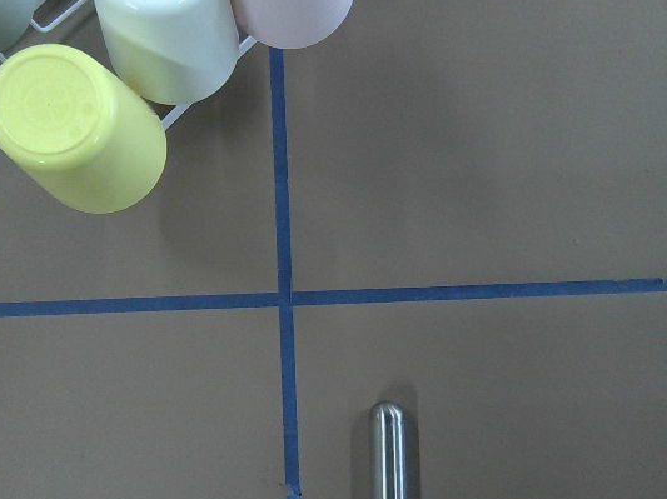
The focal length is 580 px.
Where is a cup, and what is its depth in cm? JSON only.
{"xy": [69, 123], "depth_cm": 25.4}
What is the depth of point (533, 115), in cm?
41.0
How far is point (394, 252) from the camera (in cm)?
40.9
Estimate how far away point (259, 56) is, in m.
0.411
